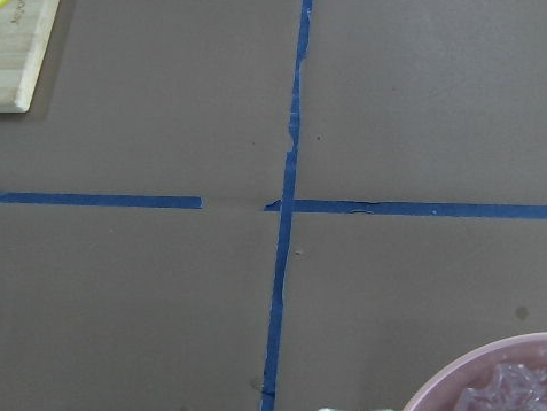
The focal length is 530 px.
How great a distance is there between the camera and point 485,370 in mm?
293

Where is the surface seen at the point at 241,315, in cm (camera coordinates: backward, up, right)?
(-40.8, -8.2, -2.4)

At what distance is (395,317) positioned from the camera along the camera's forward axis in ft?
1.245

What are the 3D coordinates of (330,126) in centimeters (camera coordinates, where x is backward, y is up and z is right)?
(-43.1, 6.5, 4.7)

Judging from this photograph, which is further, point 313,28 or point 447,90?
point 313,28

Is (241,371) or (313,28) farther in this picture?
(313,28)

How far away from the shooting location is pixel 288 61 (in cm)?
45.7

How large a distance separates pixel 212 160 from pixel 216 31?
0.126 meters

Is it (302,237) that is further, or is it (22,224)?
(22,224)

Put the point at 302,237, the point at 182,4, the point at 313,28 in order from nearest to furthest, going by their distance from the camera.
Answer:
1. the point at 302,237
2. the point at 313,28
3. the point at 182,4

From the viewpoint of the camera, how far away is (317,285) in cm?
39.9

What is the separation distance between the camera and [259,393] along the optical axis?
1.277ft

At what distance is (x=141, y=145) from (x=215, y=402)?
8.70 inches

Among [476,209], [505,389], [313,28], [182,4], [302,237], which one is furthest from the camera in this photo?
[182,4]

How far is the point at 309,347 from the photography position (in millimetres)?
389

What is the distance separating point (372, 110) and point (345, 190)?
7.0 centimetres

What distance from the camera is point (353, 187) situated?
41.2cm

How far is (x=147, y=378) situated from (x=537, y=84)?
37.4cm

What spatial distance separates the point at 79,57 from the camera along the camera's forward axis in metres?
0.513

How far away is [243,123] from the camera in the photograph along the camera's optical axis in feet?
1.480

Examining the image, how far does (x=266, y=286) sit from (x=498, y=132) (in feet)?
0.700

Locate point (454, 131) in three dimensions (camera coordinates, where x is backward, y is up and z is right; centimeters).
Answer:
(-40.4, 5.8, 14.2)

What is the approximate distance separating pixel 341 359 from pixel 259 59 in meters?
0.260
